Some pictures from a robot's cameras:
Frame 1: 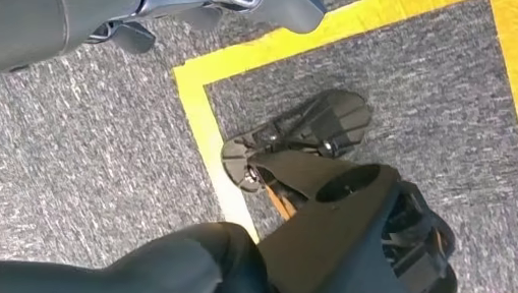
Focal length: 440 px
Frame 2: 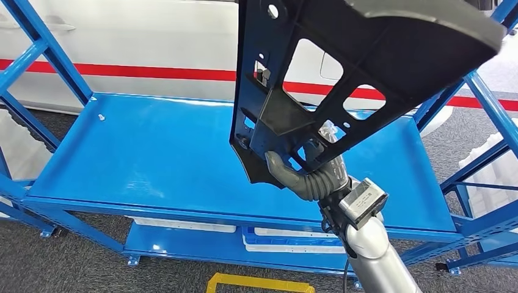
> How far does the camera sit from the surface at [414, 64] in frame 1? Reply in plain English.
Its depth is about 43.8 cm.
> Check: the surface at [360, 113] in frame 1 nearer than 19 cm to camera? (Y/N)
N
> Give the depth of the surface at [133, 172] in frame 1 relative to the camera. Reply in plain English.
Estimated at 50.3 cm.
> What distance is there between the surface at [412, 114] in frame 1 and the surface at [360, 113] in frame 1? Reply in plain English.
It's about 5.1 cm.
